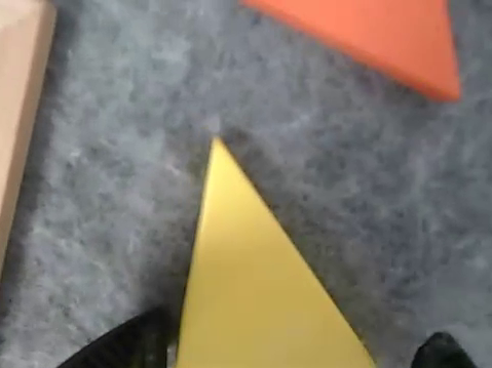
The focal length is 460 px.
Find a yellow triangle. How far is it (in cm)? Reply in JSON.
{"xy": [268, 349], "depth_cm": 11.1}
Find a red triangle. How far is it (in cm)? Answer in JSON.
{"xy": [401, 38], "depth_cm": 8.5}
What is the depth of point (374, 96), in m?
0.097
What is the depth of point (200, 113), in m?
0.099
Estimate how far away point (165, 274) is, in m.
0.113
